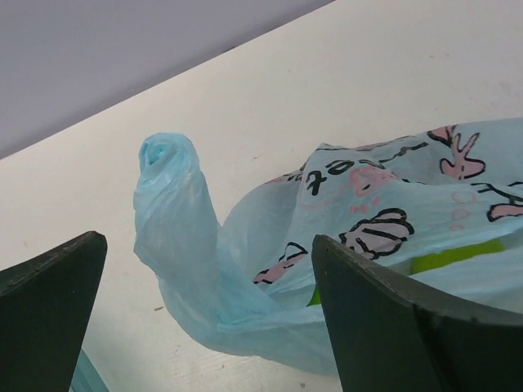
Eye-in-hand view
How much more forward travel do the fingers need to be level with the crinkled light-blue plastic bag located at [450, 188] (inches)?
2.5 in.

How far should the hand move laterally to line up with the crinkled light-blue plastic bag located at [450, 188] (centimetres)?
Right 14.8 cm.

